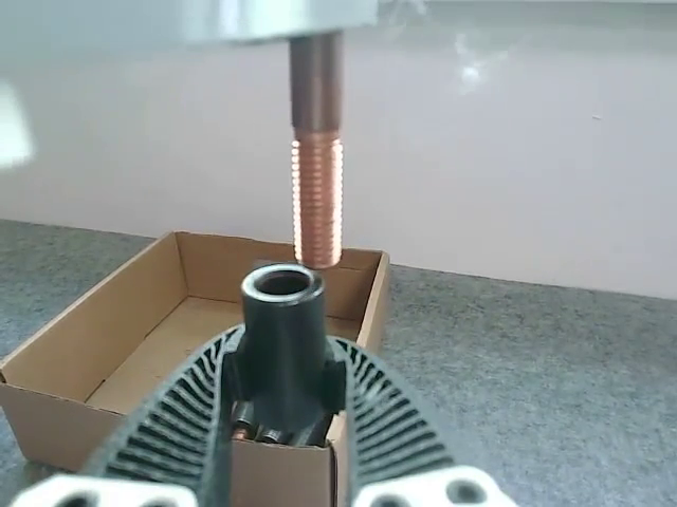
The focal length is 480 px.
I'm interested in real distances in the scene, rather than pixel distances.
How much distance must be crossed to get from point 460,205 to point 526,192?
58 mm

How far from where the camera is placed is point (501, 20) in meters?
0.366

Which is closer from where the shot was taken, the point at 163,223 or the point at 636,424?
the point at 636,424

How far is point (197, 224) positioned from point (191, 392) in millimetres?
475

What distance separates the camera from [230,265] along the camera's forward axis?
422 millimetres

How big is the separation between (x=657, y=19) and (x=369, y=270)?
0.901ft

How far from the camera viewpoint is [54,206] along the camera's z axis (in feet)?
1.965

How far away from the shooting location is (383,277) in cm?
35.3

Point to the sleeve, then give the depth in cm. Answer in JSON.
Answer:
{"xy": [280, 316], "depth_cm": 9.8}

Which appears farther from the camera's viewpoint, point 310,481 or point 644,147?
point 644,147

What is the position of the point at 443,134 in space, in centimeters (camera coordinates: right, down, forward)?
(8.5, -10.5, 42.1)

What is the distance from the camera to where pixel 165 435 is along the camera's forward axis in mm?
84

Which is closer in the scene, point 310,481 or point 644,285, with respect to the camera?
point 310,481

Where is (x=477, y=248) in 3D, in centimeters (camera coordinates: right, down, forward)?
(12.7, -0.5, 46.4)

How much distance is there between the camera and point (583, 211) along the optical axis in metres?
0.419

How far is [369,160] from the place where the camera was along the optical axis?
45.1 centimetres

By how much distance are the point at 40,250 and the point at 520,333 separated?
0.532 m

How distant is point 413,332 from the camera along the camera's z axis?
0.401 m
